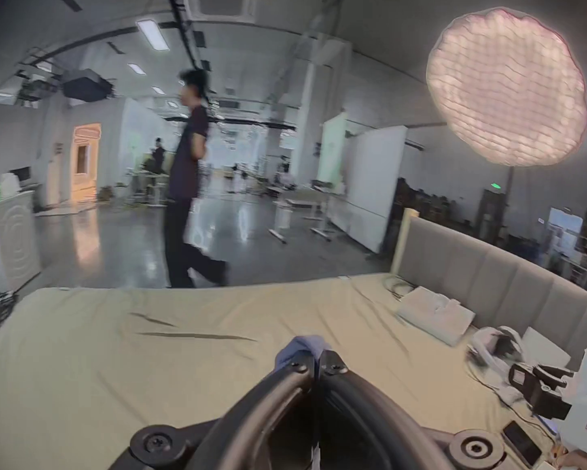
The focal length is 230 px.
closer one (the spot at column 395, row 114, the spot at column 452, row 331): the spot at column 452, row 331
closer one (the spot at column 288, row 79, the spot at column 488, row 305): the spot at column 488, row 305
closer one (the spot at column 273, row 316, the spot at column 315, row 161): the spot at column 273, row 316
